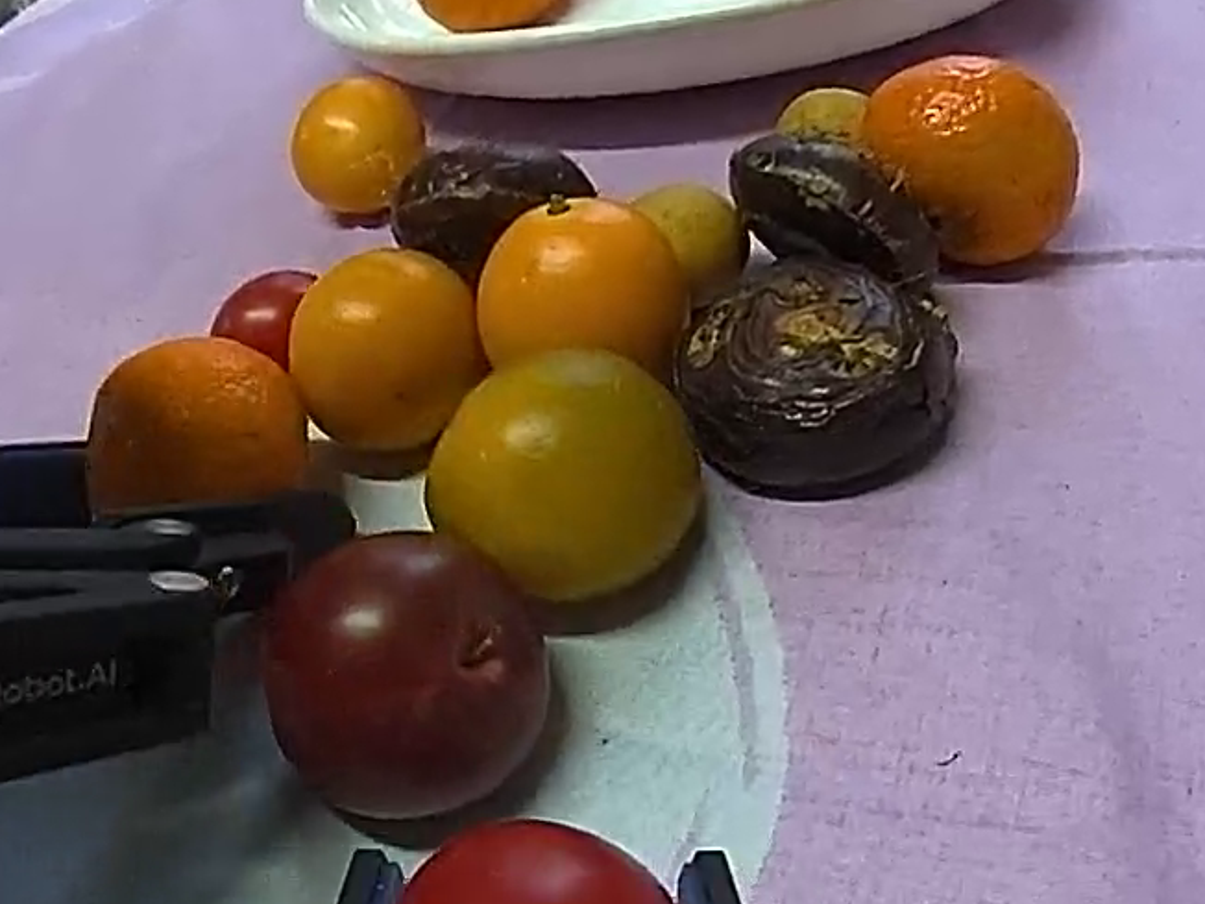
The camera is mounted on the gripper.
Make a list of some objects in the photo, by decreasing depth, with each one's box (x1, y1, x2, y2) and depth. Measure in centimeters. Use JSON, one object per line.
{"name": "small orange fruit", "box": [290, 74, 427, 218], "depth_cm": 26.4}
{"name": "dark brown mushroom", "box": [392, 142, 597, 283], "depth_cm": 20.8}
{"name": "small orange fruit", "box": [630, 183, 749, 299], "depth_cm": 20.6}
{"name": "small orange fruit", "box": [288, 248, 484, 453], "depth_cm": 19.5}
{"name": "small orange fruit", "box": [475, 198, 689, 375], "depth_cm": 18.5}
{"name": "small orange fruit", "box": [854, 55, 1079, 266], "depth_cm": 18.2}
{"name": "dark brown mushroom", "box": [730, 135, 939, 285], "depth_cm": 18.2}
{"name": "dark brown mushroom", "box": [678, 259, 957, 497], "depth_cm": 16.8}
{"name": "small orange fruit", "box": [425, 349, 702, 603], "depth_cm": 16.2}

